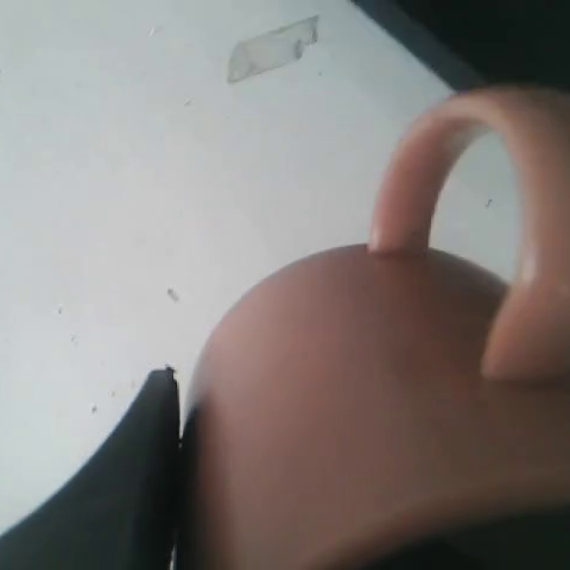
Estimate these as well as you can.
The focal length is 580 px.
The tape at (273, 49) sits 30.3 centimeters from the camera.
